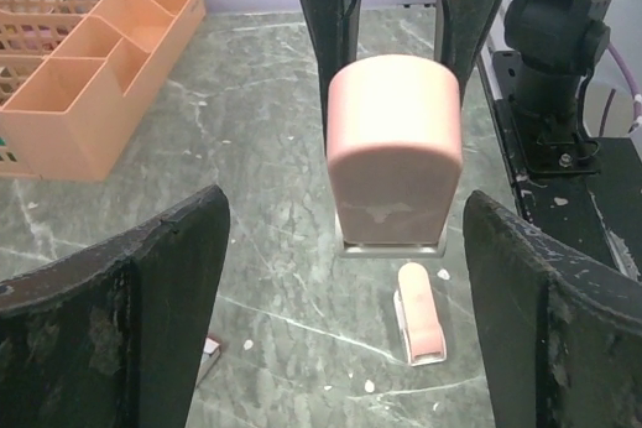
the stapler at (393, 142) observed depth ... 7.8 cm
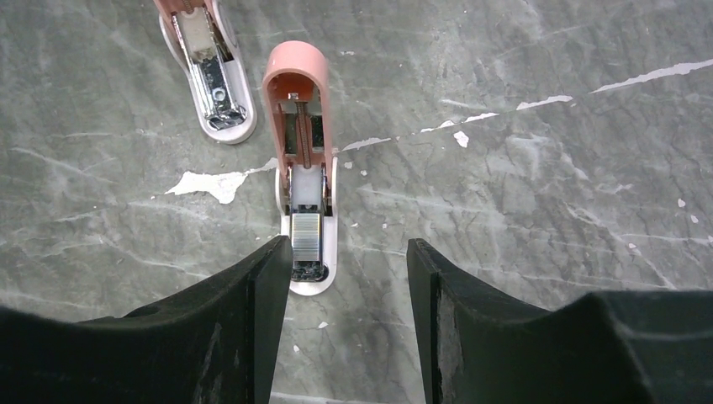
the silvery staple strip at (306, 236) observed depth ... 16.3 cm
